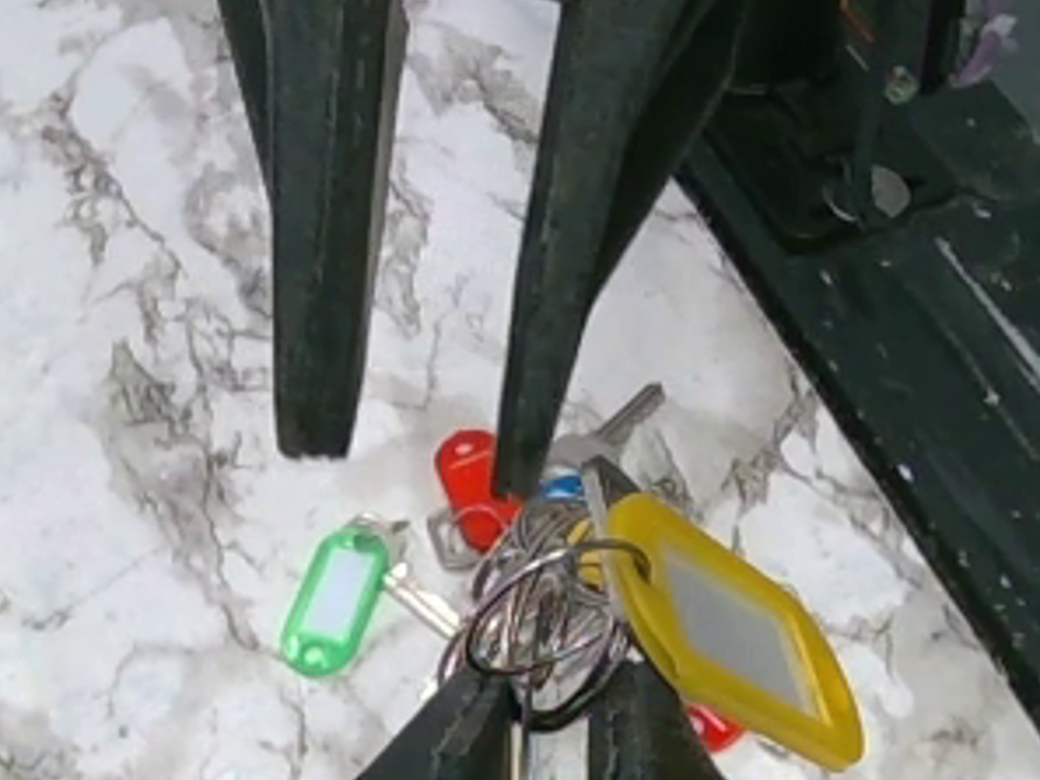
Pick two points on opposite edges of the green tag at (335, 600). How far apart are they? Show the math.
Physical size: about 4.7 cm
Edges: (307, 674), (363, 531)
Size in pixels = sqrt((363 - 307)^2 + (674 - 531)^2) = 154 px
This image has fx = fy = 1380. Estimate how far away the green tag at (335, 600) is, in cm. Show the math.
Distance = focal length * physical size / size in pixels = 1380 * 4.7 / 154 = 42.1 cm
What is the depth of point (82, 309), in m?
0.475
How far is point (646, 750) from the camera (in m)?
0.115
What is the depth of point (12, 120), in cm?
53.1
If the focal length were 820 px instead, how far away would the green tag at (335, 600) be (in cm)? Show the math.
Distance = focal length * physical size / size in pixels = 820 * 4.7 / 154 = 25.0 cm
